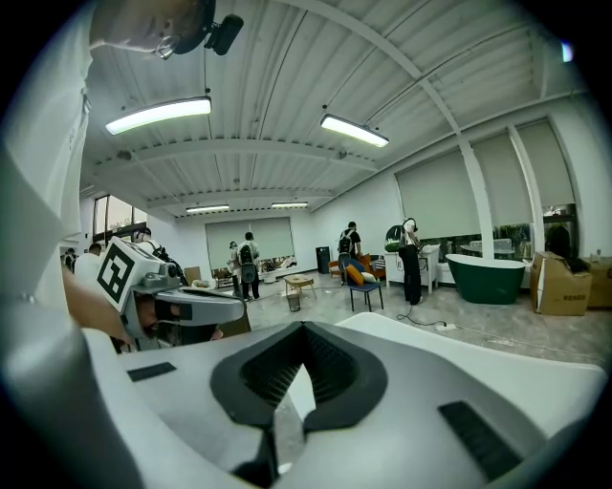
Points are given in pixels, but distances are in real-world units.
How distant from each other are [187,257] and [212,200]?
2479 millimetres

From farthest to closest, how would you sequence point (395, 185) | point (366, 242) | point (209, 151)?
point (366, 242)
point (395, 185)
point (209, 151)

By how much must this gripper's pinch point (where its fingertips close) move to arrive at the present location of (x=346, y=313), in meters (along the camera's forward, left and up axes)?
(2.018, -0.626, -0.927)

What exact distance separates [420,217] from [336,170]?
222.3 cm

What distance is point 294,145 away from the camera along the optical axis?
2082 millimetres

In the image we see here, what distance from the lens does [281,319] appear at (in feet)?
7.226

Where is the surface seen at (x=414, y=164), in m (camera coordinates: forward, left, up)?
(2.404, -2.294, 1.851)

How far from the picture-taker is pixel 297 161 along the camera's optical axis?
2.689 m

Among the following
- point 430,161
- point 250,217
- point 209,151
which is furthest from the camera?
point 250,217

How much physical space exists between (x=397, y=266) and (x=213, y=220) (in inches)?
218.30

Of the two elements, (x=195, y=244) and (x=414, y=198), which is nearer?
(x=414, y=198)

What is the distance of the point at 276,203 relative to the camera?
164.62 inches

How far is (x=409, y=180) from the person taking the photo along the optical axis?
2.635 meters

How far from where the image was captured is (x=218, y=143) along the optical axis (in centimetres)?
159.5

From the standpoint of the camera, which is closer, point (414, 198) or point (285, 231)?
point (414, 198)

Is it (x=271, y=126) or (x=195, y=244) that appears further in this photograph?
(x=195, y=244)

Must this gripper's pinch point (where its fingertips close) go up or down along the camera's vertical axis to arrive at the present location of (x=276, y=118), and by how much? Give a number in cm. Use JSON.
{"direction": "up", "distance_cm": 182.5}

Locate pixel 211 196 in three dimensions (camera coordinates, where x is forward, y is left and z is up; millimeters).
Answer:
(3185, 2432, 1407)

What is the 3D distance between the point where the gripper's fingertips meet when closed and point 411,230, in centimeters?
237.4

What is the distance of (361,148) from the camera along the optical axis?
94.21 inches

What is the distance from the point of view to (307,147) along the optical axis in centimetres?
218.4

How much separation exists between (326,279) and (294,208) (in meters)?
2.900

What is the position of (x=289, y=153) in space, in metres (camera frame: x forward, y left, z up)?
(2.079, 0.288, 1.591)

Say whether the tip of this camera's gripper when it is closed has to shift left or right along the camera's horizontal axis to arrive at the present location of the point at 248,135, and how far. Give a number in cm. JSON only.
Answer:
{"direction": "left", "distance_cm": 85.4}

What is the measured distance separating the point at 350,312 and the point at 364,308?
0.837ft

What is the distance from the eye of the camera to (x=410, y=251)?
1832 mm

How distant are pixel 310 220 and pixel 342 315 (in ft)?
13.552
